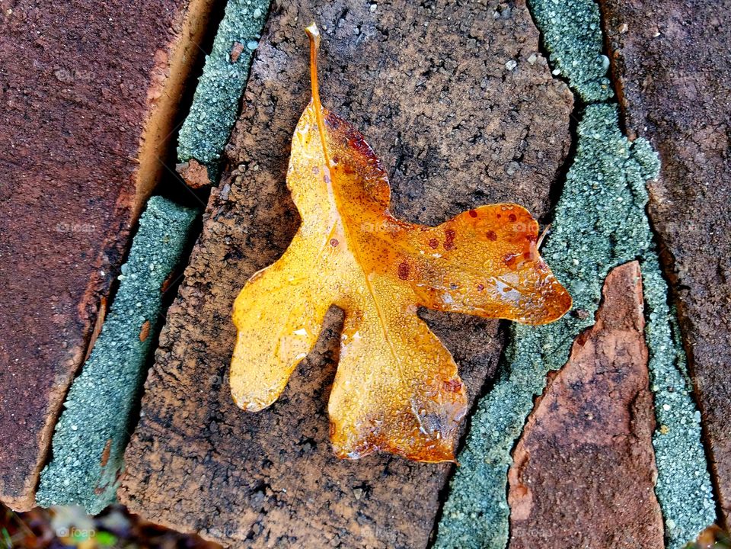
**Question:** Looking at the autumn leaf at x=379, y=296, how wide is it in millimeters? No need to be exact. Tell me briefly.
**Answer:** Edge to edge, the autumn leaf at x=379, y=296 spans 59 millimeters.

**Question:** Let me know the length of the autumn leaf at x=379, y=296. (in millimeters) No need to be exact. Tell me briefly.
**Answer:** The real-world length of the autumn leaf at x=379, y=296 comes to approximately 85 millimeters.

